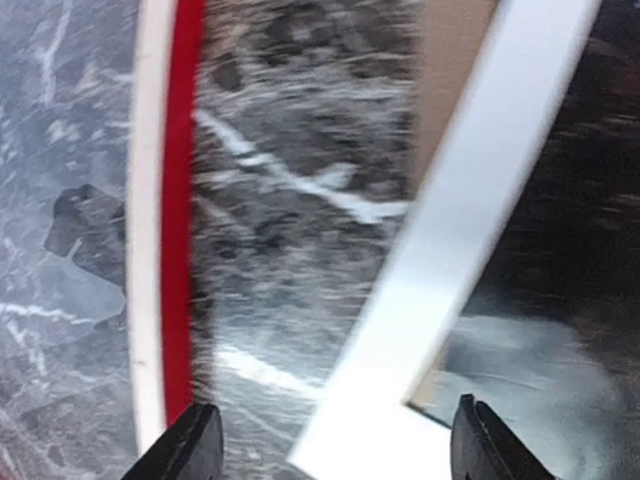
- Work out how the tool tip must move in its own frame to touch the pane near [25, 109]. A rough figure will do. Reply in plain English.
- Move 175 mm to the left, 20 mm up and 168 mm forward.
